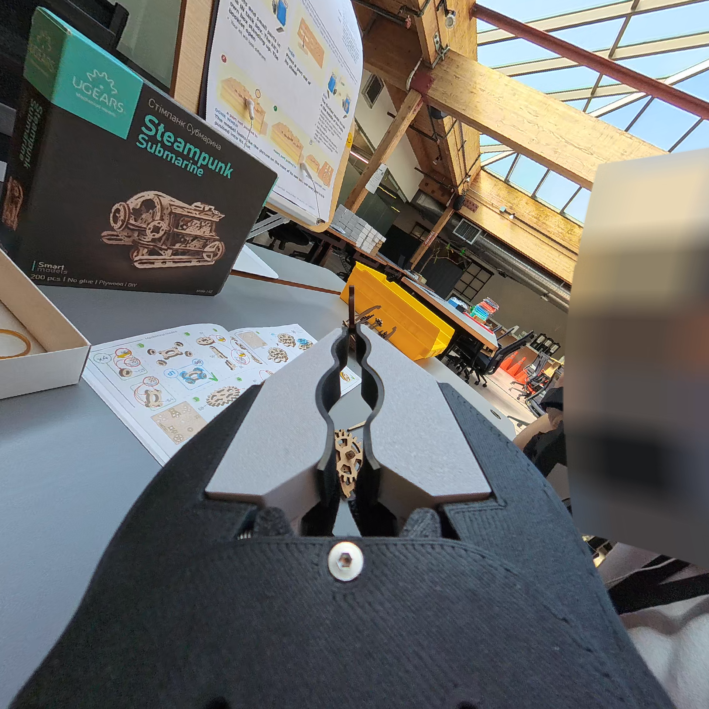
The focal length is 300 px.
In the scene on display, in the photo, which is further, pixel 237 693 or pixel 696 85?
pixel 696 85

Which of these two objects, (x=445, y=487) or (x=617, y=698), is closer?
(x=617, y=698)

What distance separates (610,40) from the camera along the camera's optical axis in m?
4.086

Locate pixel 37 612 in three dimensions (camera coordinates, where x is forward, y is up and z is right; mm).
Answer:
(113, -98, -120)

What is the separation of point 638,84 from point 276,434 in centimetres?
545.7

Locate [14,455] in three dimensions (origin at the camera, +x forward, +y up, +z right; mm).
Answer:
(146, -49, -166)

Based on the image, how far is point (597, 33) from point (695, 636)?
6.739m

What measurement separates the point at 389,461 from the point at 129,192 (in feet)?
0.973

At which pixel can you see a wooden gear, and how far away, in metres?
[346,463], 0.258 metres

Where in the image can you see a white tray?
(42, 345)

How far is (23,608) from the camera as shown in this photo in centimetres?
11.2

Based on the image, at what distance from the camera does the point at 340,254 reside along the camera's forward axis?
417.6cm

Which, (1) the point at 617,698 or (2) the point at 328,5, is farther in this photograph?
(2) the point at 328,5

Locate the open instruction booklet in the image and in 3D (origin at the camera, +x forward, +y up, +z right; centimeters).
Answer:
(192, 376), at (24.3, -1.8, -13.2)

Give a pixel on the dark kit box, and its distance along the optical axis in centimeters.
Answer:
(126,199), 24.1 centimeters

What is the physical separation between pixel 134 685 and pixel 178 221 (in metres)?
0.332

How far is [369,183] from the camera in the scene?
4636mm

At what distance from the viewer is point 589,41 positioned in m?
4.159

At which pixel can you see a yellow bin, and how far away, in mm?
[398, 314], 723 mm

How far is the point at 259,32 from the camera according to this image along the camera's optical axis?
361 millimetres

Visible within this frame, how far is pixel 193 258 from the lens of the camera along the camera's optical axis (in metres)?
0.327

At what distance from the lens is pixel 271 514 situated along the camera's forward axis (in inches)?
2.37
